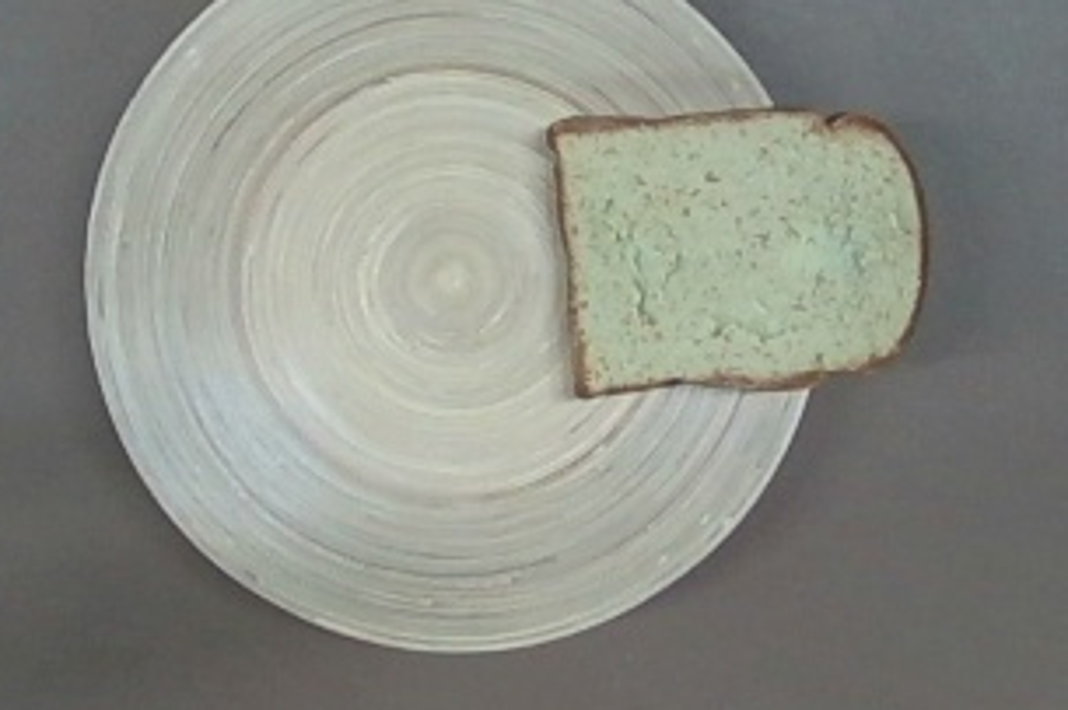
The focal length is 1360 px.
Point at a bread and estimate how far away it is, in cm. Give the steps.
Pixel: (744, 246)
Edges: (565, 260), (921, 240)
Span in pixels = √((921 − 565)² + (260 − 240)²) = 357 px
True span ≈ 13.9 cm
Distance from the camera = focal length × true span ÷ span in pixels = 1360 × 13.9 ÷ 357 = 53.0 cm
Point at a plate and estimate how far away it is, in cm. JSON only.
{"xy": [323, 243], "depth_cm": 58.1}
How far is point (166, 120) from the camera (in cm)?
55.5
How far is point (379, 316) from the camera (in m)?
0.58
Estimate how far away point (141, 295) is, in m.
0.56
